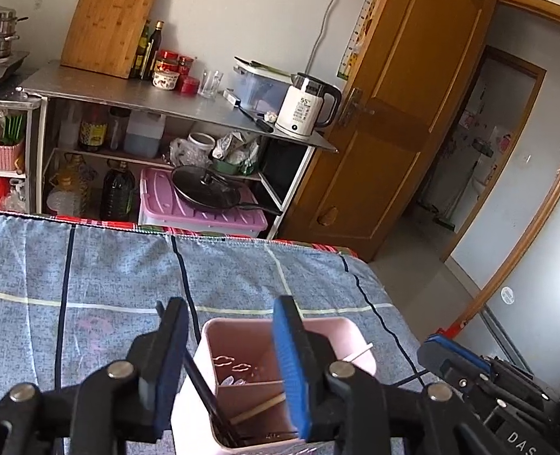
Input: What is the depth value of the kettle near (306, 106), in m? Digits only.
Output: 1.19
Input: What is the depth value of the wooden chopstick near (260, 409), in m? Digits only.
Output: 0.25
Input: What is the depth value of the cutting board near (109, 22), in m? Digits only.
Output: 1.01
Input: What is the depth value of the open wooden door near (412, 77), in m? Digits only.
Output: 1.40
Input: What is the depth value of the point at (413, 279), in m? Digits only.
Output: 2.33
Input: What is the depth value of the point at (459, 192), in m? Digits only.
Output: 3.74
